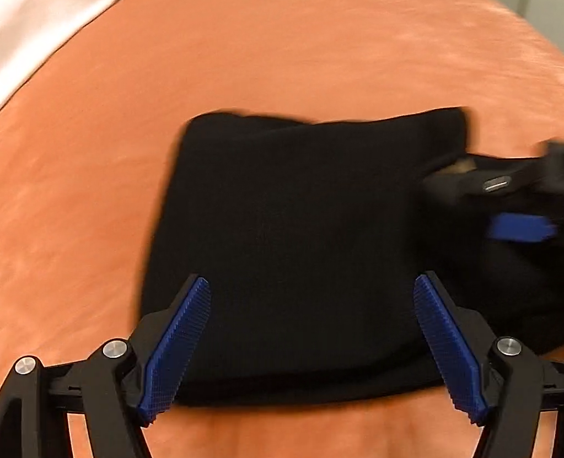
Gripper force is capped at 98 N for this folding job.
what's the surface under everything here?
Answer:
It's a soft-looking orange cloth, like a bedspread or blanket.
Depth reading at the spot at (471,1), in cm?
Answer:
Roughly 73cm.
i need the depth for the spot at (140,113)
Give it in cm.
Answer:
Roughly 37cm.
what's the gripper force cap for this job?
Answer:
The gripper force is capped at 98 N.
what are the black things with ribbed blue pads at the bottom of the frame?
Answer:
Those are the fingers of the gripper the camera is mounted on.
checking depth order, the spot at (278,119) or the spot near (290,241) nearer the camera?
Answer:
The spot near (290,241).
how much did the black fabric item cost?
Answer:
Can't tell from the photo.
